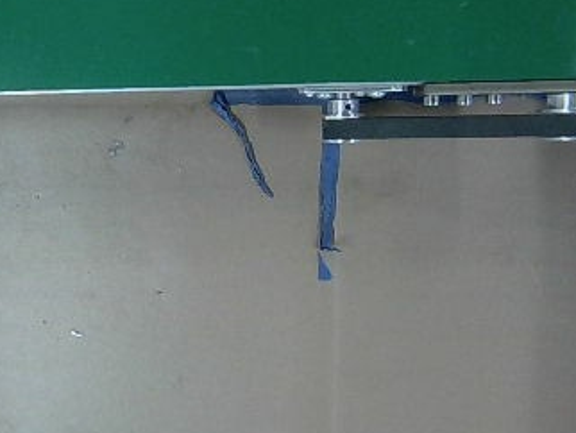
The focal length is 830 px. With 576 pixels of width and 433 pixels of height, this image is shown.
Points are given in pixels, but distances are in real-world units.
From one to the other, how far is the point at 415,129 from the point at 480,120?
1.15 inches

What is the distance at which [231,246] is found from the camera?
0.462m

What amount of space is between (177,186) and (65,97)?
79mm

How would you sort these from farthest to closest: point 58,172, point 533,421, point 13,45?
point 533,421
point 58,172
point 13,45

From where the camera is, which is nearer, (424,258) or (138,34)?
(138,34)

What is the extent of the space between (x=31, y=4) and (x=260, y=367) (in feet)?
0.760

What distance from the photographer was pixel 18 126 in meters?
0.448

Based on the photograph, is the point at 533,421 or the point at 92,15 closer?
the point at 92,15

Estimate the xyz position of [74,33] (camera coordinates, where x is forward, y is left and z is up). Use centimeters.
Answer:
(37.5, 9.9, 8.5)

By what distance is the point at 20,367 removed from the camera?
0.464 m

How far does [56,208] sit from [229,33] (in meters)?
0.150

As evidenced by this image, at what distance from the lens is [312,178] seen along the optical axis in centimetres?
46.0

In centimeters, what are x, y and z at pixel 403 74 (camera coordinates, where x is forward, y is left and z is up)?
(38.4, -5.2, 6.5)

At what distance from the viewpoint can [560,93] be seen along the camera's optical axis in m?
0.390

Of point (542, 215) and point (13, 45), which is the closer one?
point (13, 45)

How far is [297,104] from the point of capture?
0.454 metres

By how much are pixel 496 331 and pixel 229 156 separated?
175mm

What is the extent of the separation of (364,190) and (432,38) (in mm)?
105

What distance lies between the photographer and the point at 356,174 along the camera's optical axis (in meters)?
0.461

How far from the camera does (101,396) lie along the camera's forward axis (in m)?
0.468

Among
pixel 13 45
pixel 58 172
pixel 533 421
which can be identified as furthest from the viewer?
pixel 533 421

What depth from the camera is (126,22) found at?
0.376 metres

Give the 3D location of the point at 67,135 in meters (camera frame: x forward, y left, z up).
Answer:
(0.450, 0.122, 0.045)
